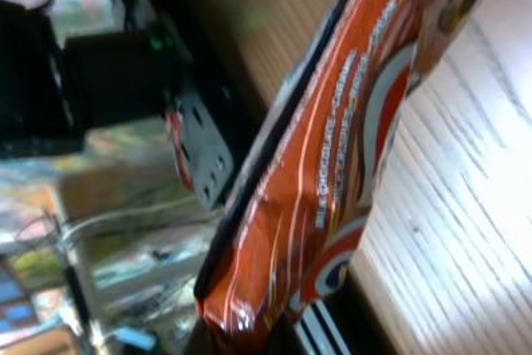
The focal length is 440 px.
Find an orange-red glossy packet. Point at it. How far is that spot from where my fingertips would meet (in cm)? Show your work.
Where the fingertips would meet: pixel (232, 349), depth ≈ 9.5 cm
Orange-red glossy packet: pixel (300, 200), depth ≈ 8.1 cm
Forward = object depth − fingertip depth = 8.1 − 9.5 = -1.4 cm
Right of the fingertips ≈ 1.3 cm
Down from the fingertips ≈ -3.3 cm
Total distance = √(forward² + right² + down²) = √((-1.4)² + 1.3² + (-3.3)²) = 3.8 cm
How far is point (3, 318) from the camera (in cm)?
206.1
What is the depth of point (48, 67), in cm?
24.3
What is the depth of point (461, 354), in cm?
17.2
